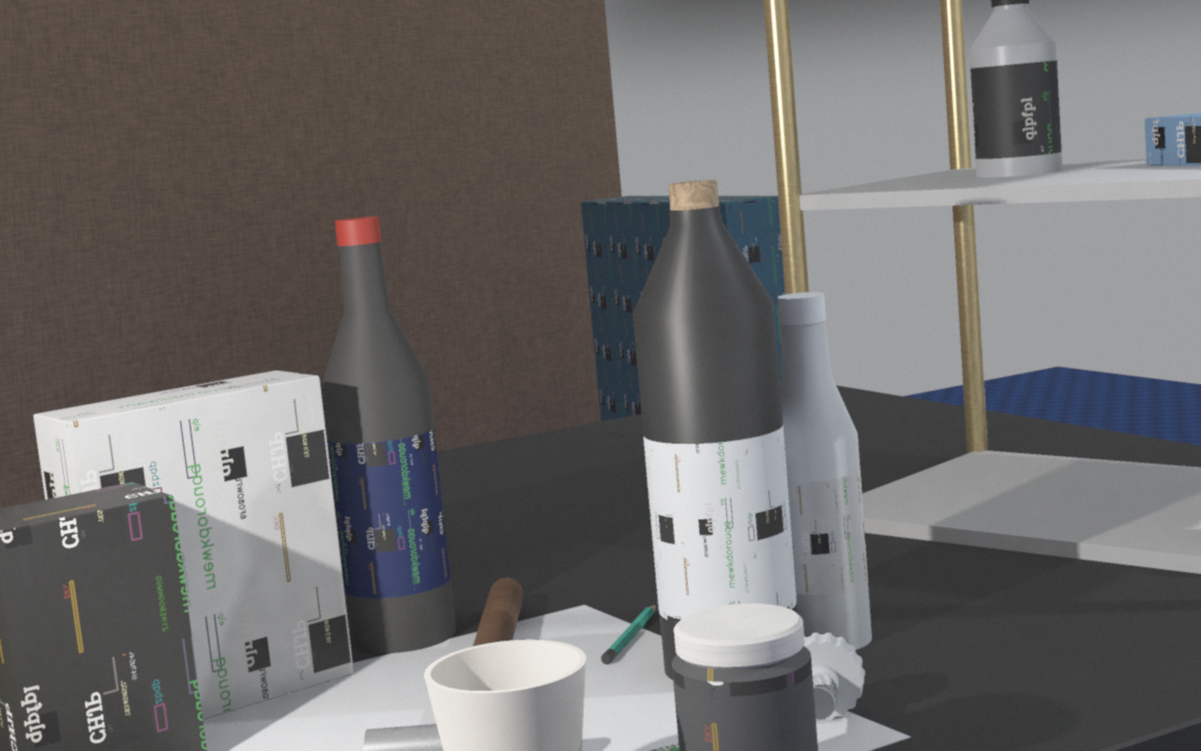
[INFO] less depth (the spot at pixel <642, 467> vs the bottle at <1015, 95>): The bottle at <1015, 95>.
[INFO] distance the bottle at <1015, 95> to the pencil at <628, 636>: 54.9 centimeters.
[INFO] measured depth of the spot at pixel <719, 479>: 105.5 centimeters.
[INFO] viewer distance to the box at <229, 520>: 110.9 centimeters.
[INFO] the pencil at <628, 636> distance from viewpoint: 118.1 centimeters.
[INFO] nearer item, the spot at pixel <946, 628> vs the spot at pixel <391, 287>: The spot at pixel <946, 628>.
